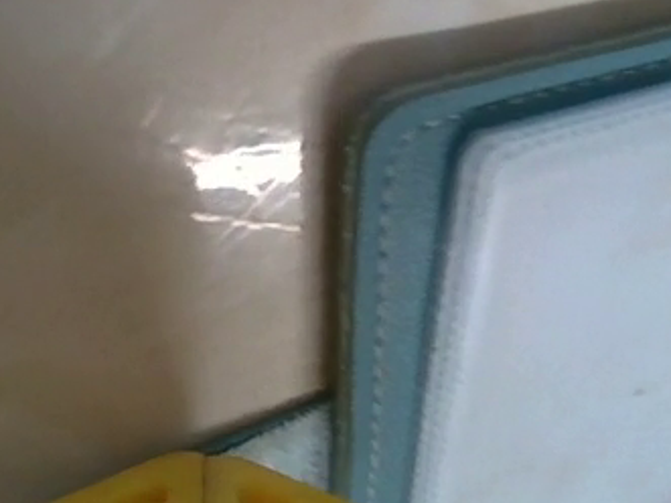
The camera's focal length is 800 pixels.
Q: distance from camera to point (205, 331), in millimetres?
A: 86 millimeters
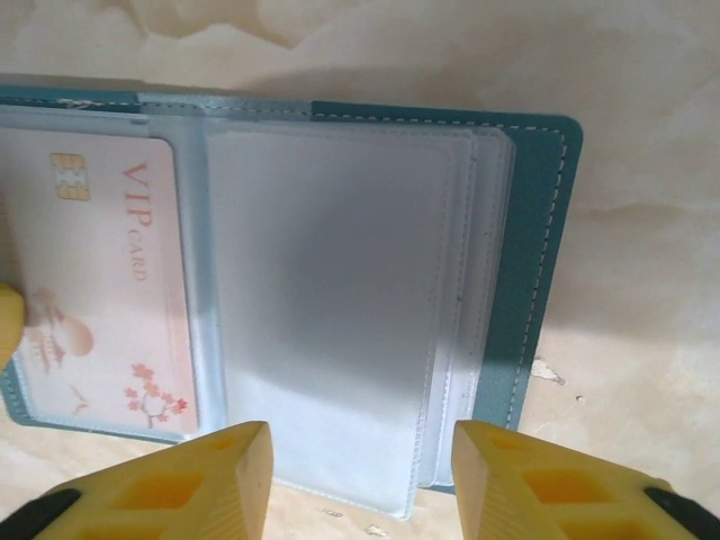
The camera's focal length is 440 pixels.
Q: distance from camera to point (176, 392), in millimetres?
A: 127 millimeters
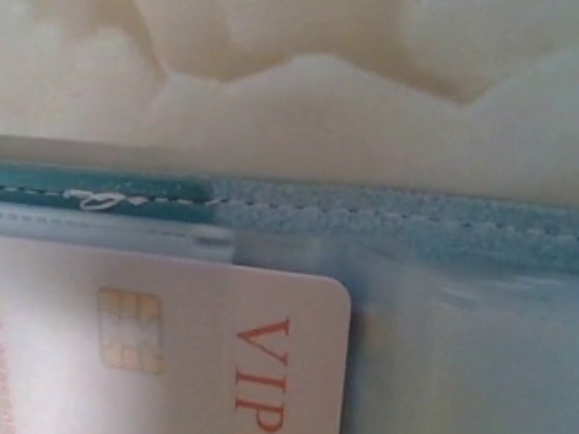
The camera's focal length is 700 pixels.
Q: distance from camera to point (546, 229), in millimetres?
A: 77 millimeters
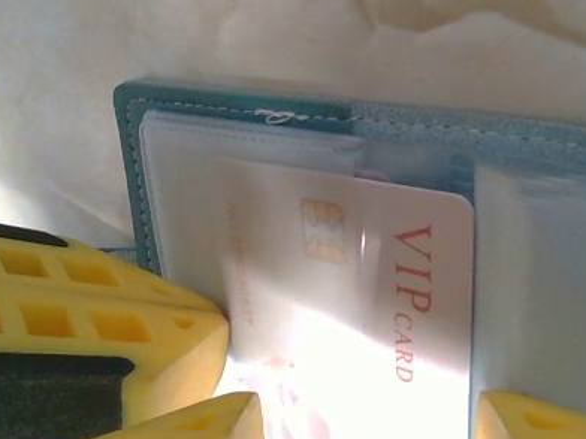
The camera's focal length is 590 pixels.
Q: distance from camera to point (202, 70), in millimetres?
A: 117 millimeters
